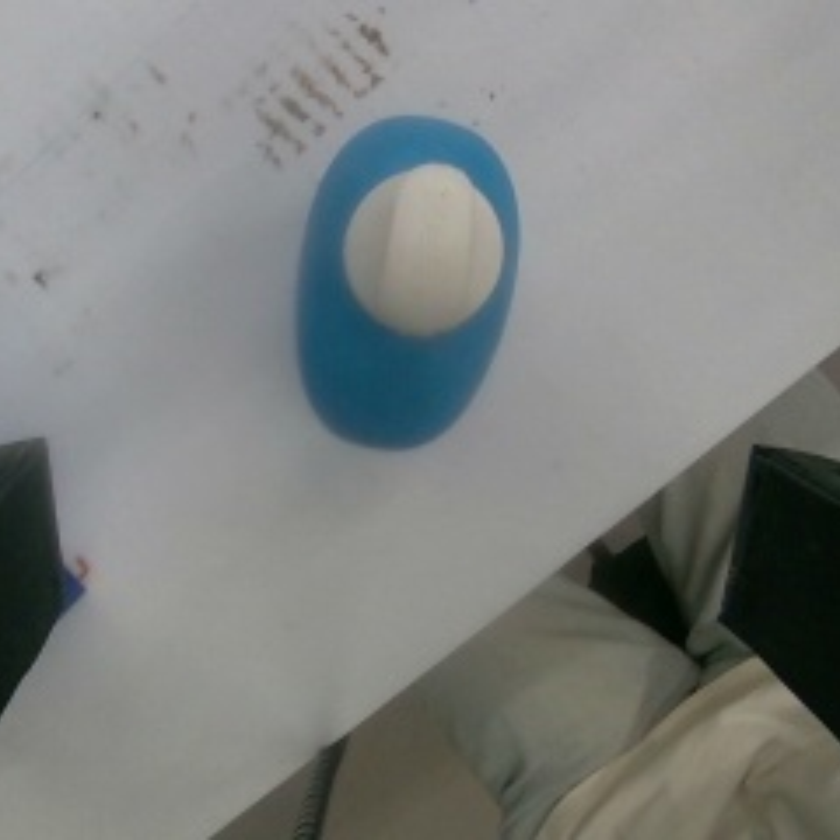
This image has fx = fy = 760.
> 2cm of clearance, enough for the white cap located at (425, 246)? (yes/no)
No
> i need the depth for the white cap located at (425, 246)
The white cap located at (425, 246) sits about 149mm away.
